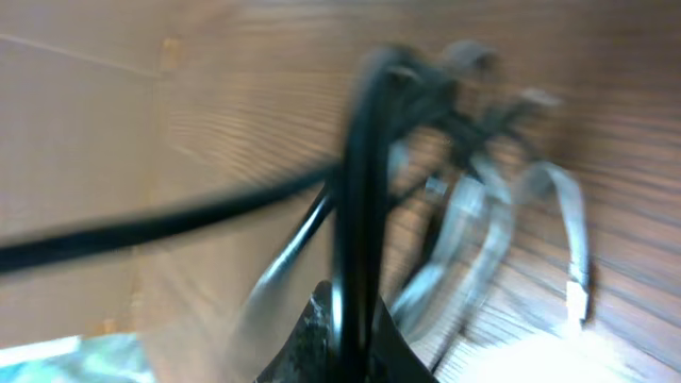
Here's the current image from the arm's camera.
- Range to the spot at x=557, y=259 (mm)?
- 184 millimeters
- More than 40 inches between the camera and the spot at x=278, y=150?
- nope
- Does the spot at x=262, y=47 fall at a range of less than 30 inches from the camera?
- yep
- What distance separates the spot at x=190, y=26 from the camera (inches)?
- 26 inches
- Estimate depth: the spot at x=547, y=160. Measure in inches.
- 8 inches
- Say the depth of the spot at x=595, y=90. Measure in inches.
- 7 inches
